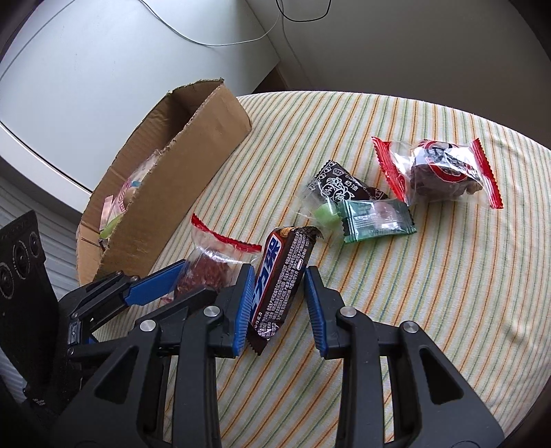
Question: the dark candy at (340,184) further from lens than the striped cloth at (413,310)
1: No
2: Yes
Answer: 2

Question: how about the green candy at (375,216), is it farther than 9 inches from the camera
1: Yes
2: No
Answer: 2

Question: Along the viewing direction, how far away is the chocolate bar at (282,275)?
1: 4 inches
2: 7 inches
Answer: 1

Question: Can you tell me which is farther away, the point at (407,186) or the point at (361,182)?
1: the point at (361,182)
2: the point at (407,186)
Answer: 1

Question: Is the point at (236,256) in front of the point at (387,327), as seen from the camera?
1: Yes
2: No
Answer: 2

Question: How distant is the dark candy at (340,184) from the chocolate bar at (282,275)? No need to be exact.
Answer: 3 inches

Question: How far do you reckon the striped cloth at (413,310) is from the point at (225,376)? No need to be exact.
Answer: 5 inches

